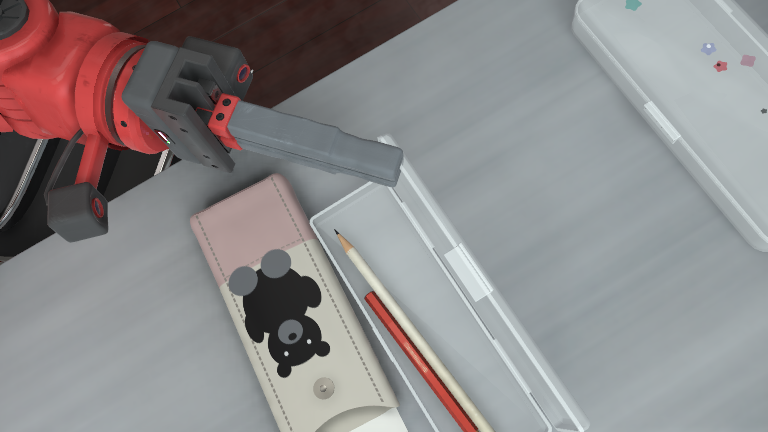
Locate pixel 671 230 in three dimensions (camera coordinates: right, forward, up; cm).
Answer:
(18.6, 38.3, -0.9)

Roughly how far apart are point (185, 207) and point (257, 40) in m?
1.01

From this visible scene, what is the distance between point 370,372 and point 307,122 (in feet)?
0.51

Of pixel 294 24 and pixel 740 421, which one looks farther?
pixel 294 24

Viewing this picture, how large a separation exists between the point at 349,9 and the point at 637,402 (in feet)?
3.81

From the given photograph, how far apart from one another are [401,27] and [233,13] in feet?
1.29

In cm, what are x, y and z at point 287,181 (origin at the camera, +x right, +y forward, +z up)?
(-6.5, 39.8, 2.3)

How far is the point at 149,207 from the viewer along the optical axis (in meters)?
0.42

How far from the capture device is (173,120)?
1.050ft

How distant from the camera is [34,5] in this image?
0.35 m

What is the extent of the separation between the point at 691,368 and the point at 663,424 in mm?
38

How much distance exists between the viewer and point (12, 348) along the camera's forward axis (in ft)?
1.33

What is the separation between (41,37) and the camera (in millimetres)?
337

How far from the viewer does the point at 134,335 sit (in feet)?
1.31

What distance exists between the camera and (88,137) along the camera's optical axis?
0.34m

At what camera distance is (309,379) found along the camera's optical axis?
0.36 meters

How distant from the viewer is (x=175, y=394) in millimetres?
385

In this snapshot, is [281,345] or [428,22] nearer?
[281,345]

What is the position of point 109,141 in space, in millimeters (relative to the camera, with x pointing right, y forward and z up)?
(-164, 355, 45)

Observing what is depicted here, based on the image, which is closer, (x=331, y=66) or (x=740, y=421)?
(x=740, y=421)

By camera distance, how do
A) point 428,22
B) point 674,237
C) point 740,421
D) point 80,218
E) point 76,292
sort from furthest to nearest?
point 428,22 > point 76,292 > point 674,237 > point 740,421 > point 80,218

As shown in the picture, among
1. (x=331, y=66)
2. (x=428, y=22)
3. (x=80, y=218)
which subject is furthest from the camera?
(x=331, y=66)

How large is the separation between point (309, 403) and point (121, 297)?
6.05 inches
